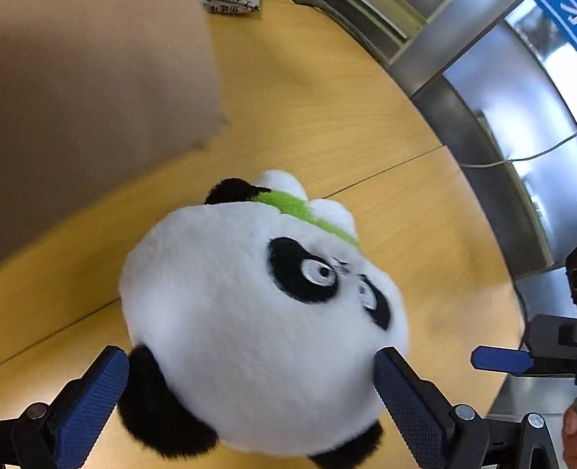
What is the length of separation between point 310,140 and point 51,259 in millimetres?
248

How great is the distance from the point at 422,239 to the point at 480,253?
5.50 inches

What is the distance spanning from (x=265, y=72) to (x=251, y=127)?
92 mm

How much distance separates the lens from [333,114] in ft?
1.021

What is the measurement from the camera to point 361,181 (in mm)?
290

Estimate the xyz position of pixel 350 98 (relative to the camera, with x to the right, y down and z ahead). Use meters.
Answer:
(0.081, -0.170, 0.338)

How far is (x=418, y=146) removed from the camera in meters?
0.367

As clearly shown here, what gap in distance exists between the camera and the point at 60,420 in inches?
1.86

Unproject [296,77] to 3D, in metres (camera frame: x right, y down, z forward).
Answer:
(0.014, -0.184, 0.311)

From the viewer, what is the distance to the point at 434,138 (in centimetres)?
40.1

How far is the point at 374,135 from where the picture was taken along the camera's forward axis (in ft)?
1.081

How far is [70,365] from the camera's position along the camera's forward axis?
0.449ft

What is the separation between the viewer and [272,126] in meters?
0.267

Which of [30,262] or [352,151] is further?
[352,151]

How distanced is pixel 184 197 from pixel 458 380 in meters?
0.343

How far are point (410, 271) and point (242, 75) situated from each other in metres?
0.266

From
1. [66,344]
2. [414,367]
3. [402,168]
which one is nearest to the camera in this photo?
[66,344]

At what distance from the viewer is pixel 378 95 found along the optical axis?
37.2 centimetres

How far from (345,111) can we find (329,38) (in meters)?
0.175

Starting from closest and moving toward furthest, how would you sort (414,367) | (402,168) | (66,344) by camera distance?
(66,344)
(414,367)
(402,168)

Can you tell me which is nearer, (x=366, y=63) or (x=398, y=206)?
(x=398, y=206)

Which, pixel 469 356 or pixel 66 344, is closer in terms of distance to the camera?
pixel 66 344

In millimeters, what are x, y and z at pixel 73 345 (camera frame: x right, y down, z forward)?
(-138, 70, 143)
